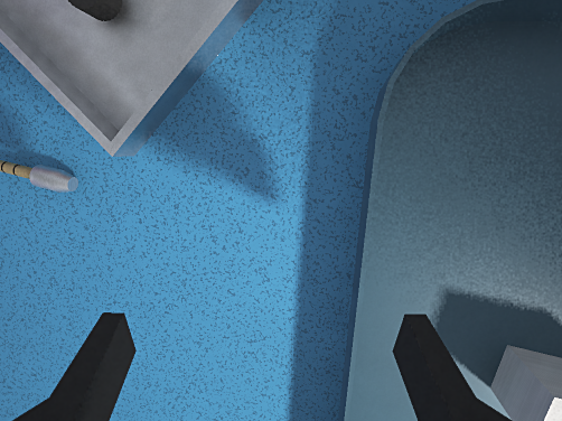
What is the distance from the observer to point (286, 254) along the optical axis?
0.18 m

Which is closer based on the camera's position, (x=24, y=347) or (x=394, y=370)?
(x=394, y=370)

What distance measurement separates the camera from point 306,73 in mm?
159

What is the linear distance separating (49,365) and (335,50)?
0.842 ft

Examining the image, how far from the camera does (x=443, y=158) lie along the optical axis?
0.15 metres

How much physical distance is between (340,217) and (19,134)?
18.5 cm

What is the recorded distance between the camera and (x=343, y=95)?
15.9cm

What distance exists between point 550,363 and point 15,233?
0.29 metres

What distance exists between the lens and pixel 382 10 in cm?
15.0

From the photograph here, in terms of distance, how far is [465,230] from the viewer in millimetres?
159

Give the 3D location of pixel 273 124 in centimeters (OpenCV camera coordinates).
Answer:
(-0.3, -4.2, 16.6)

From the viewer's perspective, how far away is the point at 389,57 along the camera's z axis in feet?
0.50

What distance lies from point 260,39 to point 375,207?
0.317 ft

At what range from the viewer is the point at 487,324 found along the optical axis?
0.17 m

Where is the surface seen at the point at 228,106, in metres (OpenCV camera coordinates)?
(-0.026, -0.052, 0.167)

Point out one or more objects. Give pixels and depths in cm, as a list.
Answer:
- plug [38, 175]: 17.6 cm
- tray [490, 213]: 15.6 cm
